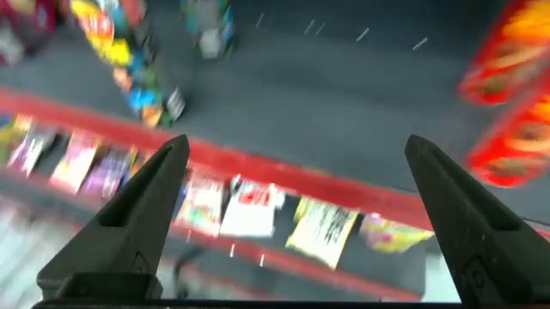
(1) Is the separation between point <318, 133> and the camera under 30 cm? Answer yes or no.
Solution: no
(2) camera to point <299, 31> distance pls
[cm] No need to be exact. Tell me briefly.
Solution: The camera is separated from point <299, 31> by 54 cm.
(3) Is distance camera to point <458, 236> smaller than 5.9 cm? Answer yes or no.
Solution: no
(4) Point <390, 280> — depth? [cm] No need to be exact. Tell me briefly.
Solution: The depth of point <390, 280> is 69 cm.
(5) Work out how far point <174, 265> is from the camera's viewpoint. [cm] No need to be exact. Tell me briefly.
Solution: The z-distance from the camera to point <174, 265> is 101 cm.
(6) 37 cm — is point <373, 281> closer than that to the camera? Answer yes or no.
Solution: no
